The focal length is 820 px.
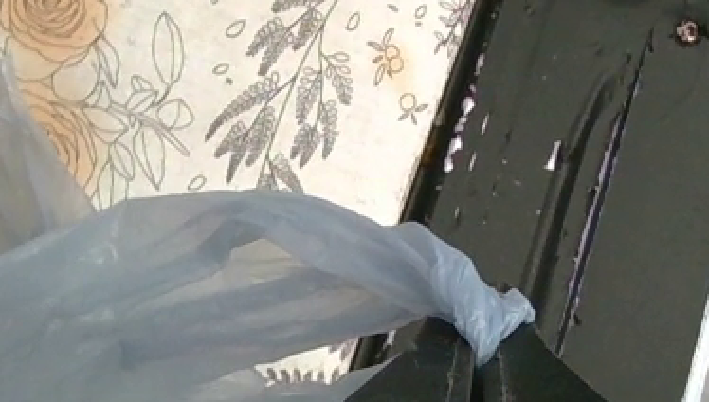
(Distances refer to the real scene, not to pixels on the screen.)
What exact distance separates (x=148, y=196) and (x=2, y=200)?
0.038m

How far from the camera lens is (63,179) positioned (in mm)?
234

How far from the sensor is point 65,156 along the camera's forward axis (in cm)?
23.6

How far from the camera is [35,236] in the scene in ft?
0.751

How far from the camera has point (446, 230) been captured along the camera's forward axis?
26.7cm

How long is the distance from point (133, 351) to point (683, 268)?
0.193 m

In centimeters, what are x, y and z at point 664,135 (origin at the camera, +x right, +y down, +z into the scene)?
(11.7, -2.5, 29.2)

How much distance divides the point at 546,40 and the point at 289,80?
9.3cm

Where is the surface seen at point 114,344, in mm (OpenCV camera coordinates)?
(-59, 36, 219)

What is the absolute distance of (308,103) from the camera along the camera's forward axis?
10.10 inches

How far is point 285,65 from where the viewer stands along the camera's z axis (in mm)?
255

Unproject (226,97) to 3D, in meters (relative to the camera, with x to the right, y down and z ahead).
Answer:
(-0.036, -0.030, 0.249)

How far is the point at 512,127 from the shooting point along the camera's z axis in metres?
0.275

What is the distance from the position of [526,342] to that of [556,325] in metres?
0.176

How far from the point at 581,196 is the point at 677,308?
5.9 centimetres

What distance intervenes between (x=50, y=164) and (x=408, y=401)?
171 millimetres

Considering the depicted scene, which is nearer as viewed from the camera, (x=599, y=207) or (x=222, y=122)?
(x=222, y=122)

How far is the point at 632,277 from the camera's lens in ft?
0.938

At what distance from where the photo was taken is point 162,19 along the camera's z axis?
24.5 centimetres
